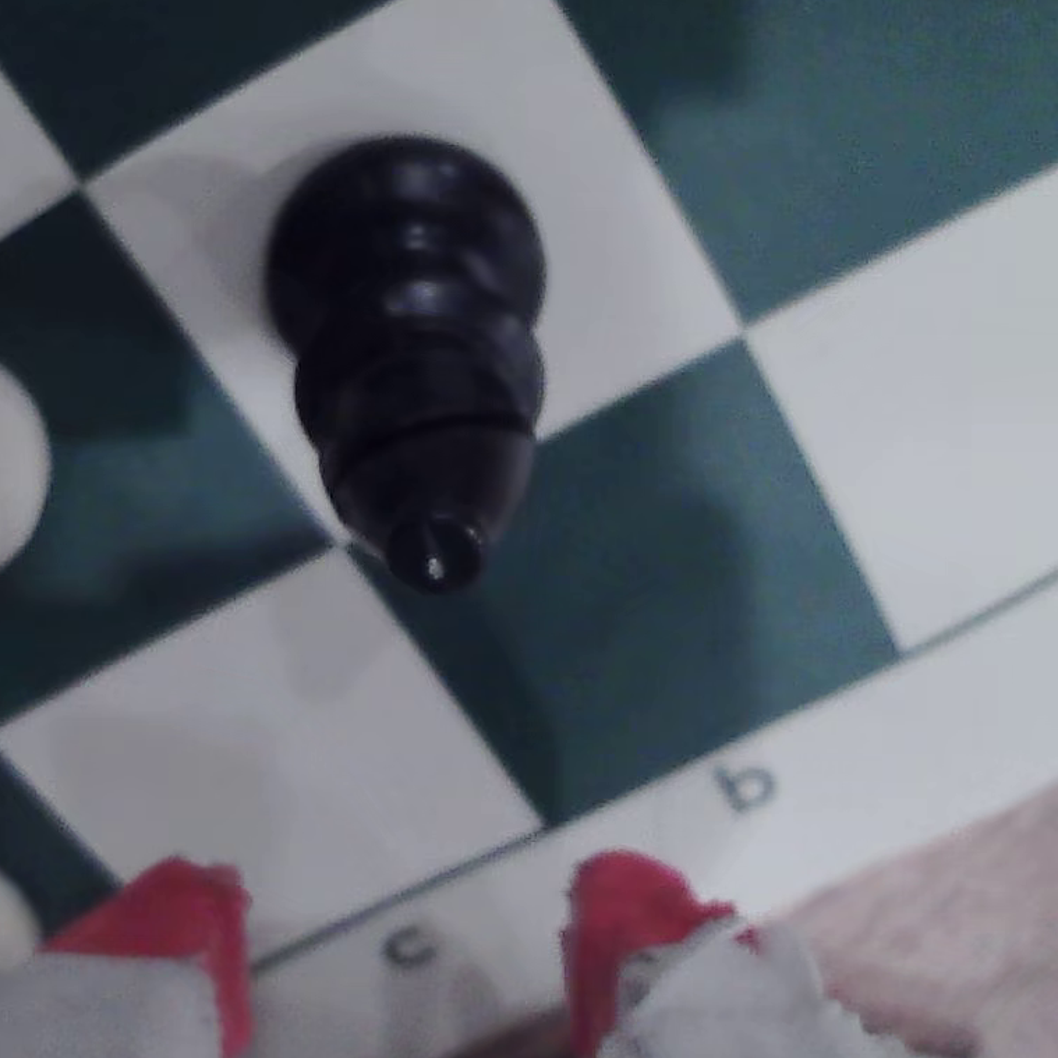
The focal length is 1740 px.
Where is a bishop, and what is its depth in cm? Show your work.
Pixel: (411, 343)
Opposite edges: (294, 365), (544, 365)
Apparent size = 544 − 294 = 250 px
True size ≈ 1.7 cm
Depth = focal length × true size / apparent size = 1740 × 1.7 / 250 = 11.8 cm
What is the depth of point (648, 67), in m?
0.123
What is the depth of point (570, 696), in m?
0.153
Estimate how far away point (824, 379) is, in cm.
13.7
